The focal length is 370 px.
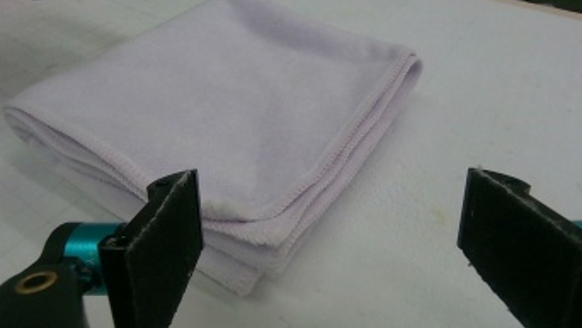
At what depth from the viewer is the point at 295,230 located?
0.156m

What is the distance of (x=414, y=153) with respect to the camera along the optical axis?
225mm

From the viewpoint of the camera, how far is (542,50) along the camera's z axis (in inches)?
12.55

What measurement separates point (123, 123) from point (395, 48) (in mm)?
169

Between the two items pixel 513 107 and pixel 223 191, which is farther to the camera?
pixel 513 107

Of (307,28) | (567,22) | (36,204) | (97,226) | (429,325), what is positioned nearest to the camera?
(97,226)

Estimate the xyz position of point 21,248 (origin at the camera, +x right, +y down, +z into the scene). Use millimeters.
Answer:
(-132, 42, 177)

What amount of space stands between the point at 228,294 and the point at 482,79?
0.811ft

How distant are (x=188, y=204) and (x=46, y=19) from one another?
37.8cm

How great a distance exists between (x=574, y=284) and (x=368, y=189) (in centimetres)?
14.2

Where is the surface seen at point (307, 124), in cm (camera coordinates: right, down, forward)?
(0.9, -2.1, 20.2)

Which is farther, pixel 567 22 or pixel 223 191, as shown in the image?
pixel 567 22

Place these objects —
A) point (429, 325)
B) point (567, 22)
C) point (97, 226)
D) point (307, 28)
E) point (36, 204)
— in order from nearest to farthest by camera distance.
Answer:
point (97, 226)
point (429, 325)
point (36, 204)
point (307, 28)
point (567, 22)

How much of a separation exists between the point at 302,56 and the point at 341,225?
123 millimetres

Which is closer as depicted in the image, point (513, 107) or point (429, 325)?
point (429, 325)

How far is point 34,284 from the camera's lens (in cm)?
6.2

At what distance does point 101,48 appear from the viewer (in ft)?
1.056

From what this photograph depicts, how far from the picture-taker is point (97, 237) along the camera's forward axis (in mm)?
75

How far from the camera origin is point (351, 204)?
7.73 inches

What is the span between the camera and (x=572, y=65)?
301 millimetres

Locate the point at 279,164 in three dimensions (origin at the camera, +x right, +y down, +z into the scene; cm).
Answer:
(-0.5, 0.0, 18.0)

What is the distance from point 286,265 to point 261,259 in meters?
0.020

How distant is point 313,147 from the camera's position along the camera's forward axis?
18.8cm
